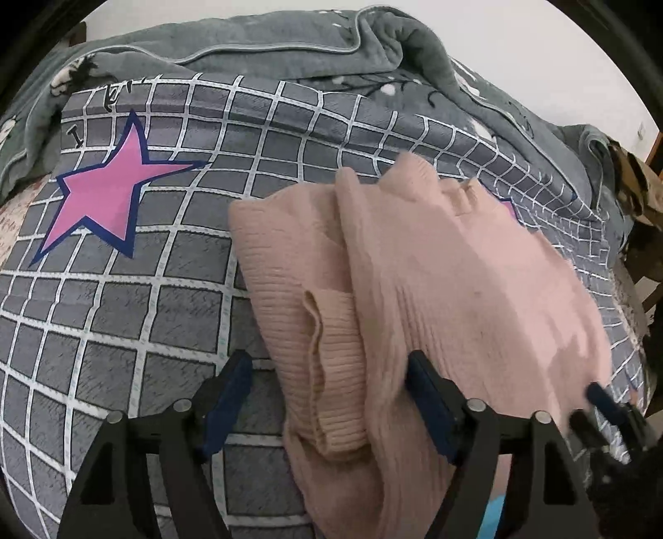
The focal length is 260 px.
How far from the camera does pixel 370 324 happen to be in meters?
0.10

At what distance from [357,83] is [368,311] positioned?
28.2 cm

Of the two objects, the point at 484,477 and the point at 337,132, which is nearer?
the point at 484,477

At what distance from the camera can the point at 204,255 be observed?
0.14 meters

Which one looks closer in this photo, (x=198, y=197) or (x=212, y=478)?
(x=212, y=478)

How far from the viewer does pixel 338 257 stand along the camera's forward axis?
12.8 cm

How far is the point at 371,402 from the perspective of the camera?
9.3cm

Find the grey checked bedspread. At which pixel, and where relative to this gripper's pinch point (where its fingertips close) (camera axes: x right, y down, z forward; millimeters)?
[124,314], offset (-110, -20, -26)

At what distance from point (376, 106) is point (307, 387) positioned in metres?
0.28

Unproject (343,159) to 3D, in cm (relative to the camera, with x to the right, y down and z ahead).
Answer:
(1.7, -13.9, 25.0)

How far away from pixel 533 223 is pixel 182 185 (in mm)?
479

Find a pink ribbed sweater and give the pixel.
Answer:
(435, 290)

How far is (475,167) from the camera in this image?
0.29 metres

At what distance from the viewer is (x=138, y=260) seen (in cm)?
12.4

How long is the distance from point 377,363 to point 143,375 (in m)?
0.11

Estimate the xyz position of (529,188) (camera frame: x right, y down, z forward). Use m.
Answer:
(0.353, -0.175, 0.317)

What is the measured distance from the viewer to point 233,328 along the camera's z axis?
11.9 centimetres

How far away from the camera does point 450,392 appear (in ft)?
0.26

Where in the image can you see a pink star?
[108, 194]

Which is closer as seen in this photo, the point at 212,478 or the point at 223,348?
the point at 212,478
